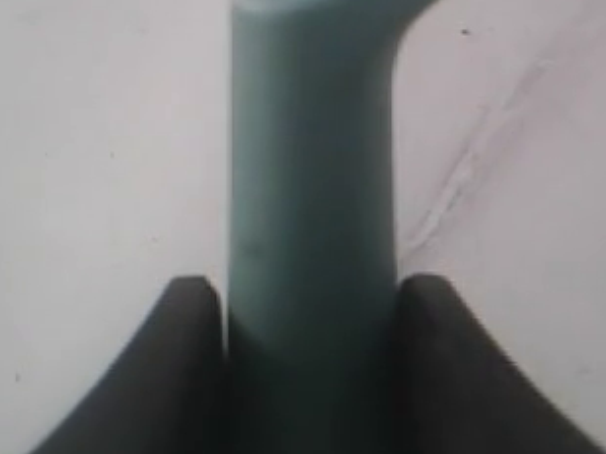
(1) depth from camera for pixel (54, 254)
Report lengths in centimetres.
Solution: 29.0 centimetres.
(2) Estimate how far from the lens the teal peeler @ (305, 187) is. Report lengths in centimetres.
Solution: 10.5 centimetres.
(3) From the camera's viewpoint, is pixel (213, 266) closer in than pixel (435, 396)? Answer yes or no.
Solution: No.
